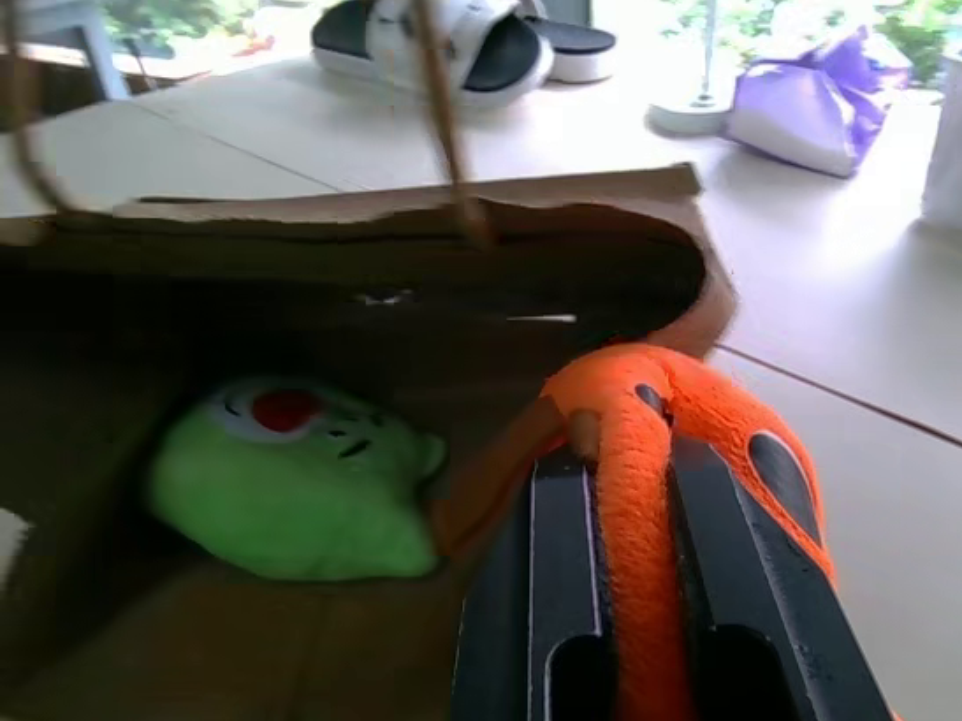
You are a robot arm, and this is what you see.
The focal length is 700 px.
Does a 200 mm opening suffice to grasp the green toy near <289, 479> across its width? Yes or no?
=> Yes
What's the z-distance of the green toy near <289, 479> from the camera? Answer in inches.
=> From the viewpoint of this photo, the green toy near <289, 479> is 8.2 in away.
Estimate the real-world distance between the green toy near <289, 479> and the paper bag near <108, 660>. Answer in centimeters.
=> The estimated distance from the paper bag near <108, 660> to the green toy near <289, 479> is 6.8 cm.
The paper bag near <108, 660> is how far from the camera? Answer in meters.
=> In this image, the depth of the paper bag near <108, 660> is roughly 0.190 m.
